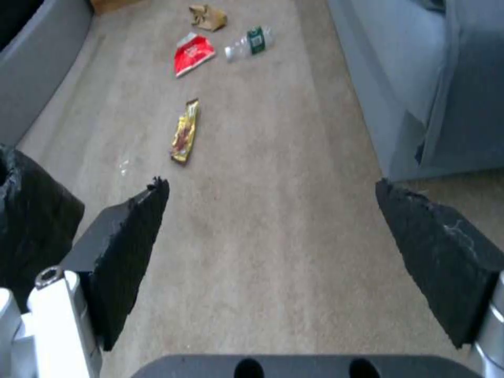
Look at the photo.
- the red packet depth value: 38.5 inches
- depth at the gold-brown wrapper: 31.9 inches
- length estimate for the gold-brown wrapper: 7.7 inches
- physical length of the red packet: 5.8 inches
